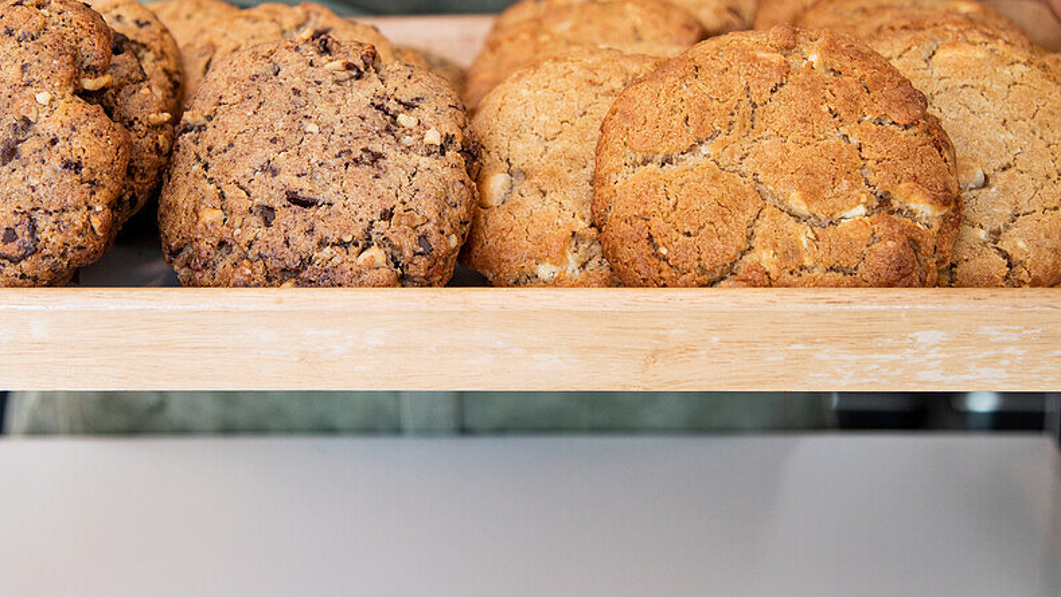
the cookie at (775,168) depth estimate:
49 centimetres.
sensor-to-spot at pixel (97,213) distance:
48 centimetres.
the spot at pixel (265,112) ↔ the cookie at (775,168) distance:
15 centimetres.
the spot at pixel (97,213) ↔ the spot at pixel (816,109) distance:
21 centimetres.
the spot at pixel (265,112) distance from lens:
51 centimetres.
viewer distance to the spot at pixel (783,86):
50 centimetres.
